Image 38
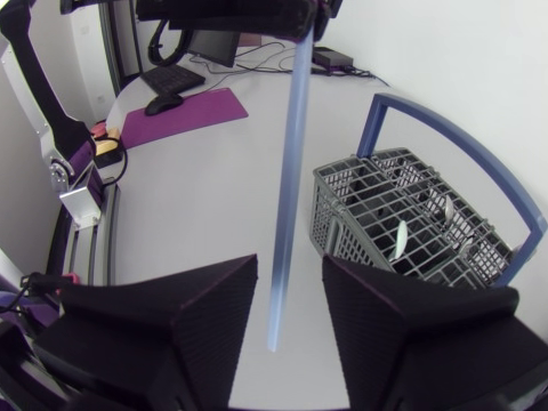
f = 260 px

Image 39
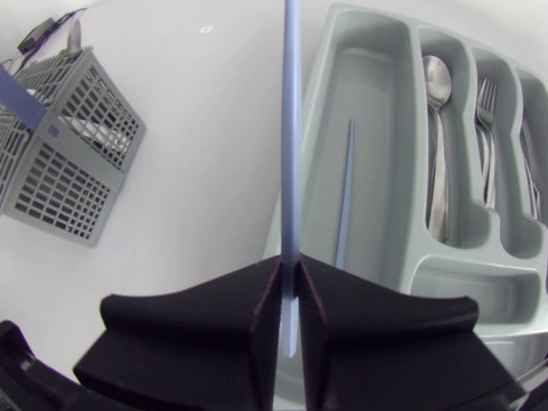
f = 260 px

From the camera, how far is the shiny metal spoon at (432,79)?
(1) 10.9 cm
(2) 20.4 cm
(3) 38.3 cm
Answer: 2
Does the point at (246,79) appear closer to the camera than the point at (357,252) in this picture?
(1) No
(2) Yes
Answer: 1
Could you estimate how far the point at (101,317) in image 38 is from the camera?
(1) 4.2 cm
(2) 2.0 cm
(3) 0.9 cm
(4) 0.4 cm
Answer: 1
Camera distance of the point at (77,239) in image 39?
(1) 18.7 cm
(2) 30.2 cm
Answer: 1
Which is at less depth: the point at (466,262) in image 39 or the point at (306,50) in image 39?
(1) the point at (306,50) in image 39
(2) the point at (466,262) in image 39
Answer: 2
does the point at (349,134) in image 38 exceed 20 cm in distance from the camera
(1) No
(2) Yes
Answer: 2
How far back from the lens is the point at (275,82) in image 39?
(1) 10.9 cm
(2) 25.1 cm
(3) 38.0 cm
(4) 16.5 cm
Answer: 2
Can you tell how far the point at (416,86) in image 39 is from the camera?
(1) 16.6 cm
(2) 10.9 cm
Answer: 1
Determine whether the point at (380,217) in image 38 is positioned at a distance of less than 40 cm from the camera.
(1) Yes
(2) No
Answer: 1
